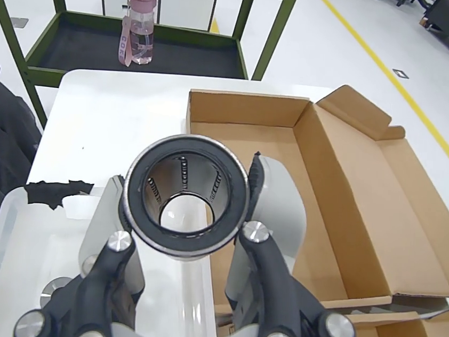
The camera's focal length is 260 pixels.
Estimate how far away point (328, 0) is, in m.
2.661
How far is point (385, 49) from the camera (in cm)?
221.4
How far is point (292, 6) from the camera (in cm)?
54.3
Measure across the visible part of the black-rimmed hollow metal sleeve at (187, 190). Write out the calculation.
Real size ~ 5.3 cm
Endpoints: (160, 251), (212, 139)
Size in the image = sqrt((212 - 160)**2 + (251 - 139)**2) = 123 px
